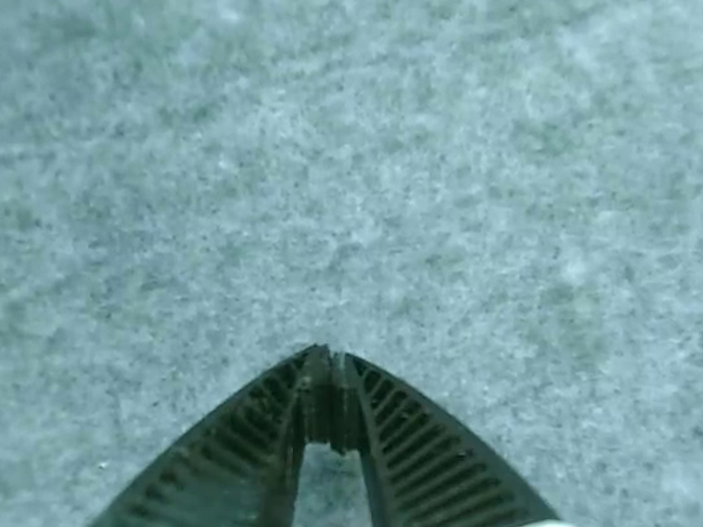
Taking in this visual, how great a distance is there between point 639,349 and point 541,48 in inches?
2.71

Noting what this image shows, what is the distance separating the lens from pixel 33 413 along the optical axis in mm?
141

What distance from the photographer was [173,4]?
142 millimetres

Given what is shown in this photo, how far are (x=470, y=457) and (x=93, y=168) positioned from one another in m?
0.106

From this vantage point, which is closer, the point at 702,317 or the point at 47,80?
the point at 702,317

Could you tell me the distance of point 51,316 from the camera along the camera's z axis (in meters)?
0.142

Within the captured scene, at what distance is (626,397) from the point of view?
125 millimetres

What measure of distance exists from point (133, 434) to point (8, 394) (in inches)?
1.22

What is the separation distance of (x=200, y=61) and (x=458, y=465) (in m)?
0.105

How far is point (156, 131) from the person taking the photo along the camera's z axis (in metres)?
0.141

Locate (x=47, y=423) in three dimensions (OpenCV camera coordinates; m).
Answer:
(-0.068, 0.036, 0.140)

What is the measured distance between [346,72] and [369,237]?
0.038 m

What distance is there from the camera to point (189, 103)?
0.460ft

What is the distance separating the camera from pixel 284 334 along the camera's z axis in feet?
0.442

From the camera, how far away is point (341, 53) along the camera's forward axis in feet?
0.449

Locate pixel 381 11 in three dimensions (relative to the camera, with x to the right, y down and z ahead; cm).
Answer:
(0.7, -5.8, 13.6)

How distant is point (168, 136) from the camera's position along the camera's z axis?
5.53 inches

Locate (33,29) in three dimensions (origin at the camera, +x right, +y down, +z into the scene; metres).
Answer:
(-0.075, -0.056, 0.146)

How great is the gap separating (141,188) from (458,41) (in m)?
0.079
